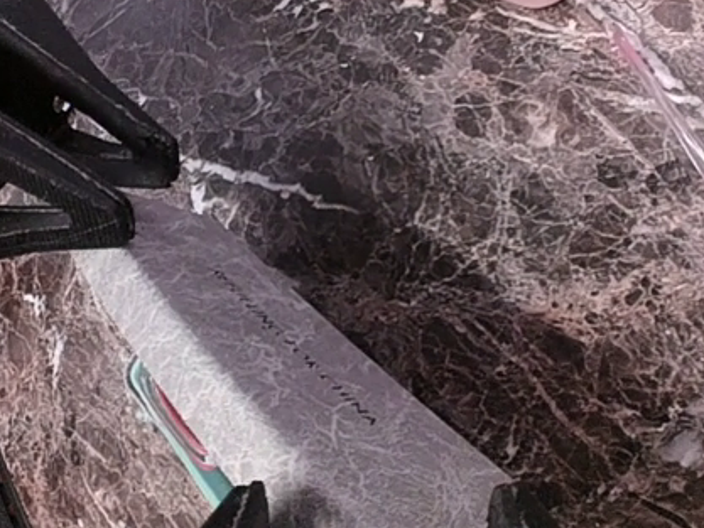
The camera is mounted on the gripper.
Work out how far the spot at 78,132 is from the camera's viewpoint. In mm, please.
roughly 176 mm

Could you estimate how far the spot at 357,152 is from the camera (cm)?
roughly 22.1 cm

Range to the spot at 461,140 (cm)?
roughly 20.0 cm

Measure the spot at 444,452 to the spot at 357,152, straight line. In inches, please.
roughly 5.3 in

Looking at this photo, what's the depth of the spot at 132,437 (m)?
roughly 0.240 m

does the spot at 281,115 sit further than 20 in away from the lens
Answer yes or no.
no

